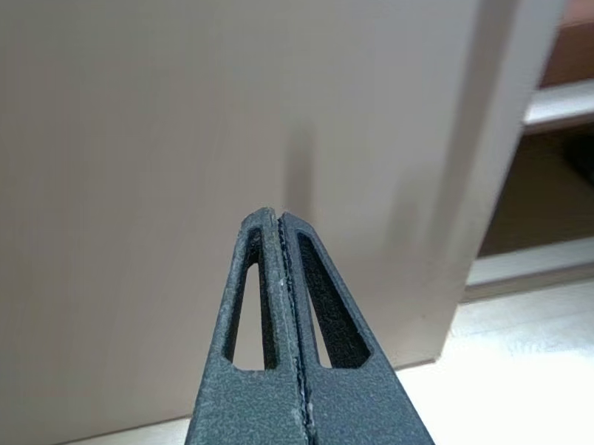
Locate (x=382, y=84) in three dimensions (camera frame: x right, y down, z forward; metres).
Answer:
(0.071, -0.118, 0.433)

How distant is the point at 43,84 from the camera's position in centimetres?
35.1

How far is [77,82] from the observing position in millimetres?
358

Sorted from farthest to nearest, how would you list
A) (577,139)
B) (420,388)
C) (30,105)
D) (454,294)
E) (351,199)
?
(577,139)
(420,388)
(454,294)
(351,199)
(30,105)

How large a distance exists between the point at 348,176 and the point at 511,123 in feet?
0.541

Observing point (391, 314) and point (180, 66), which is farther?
point (391, 314)

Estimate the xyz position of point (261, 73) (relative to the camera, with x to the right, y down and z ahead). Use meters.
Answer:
(-0.030, -0.121, 0.396)

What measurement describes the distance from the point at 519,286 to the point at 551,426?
0.254 metres

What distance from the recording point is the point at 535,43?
17.45 inches

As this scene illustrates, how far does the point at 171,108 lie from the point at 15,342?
0.391 meters

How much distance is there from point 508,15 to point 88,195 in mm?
391

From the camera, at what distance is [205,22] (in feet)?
1.162

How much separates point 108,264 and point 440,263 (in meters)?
0.418

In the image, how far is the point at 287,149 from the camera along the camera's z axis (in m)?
0.457

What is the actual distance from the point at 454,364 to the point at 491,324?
11.1 cm

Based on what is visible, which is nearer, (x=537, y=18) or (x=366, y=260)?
(x=537, y=18)

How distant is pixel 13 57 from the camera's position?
33.1 cm

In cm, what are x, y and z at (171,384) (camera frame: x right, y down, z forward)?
(-19.9, 25.7, 73.2)

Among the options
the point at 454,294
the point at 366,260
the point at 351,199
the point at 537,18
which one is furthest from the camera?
the point at 454,294

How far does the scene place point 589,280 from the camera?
97.6 cm

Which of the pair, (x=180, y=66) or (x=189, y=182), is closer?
(x=180, y=66)

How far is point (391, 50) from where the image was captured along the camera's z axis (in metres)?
0.412

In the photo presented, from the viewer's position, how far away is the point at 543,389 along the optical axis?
0.839m
